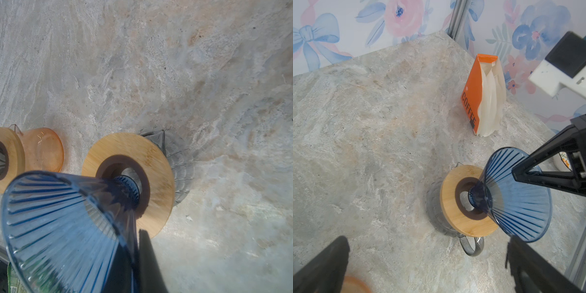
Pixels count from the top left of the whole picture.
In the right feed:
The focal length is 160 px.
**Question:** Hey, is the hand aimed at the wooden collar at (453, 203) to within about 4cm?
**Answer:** No.

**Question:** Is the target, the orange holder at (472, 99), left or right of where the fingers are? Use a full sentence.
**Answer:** Aligning the TCP with the orange holder at (472, 99) requires a shift to the right.

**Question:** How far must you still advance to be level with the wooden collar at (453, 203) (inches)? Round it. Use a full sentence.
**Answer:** The approach depth from the fingertips to the wooden collar at (453, 203) is about 5in.

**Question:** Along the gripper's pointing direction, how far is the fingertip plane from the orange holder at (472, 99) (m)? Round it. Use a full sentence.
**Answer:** The forward distance from the fingertips along the gripper's pointing direction to the orange holder at (472, 99) is 0.38m.

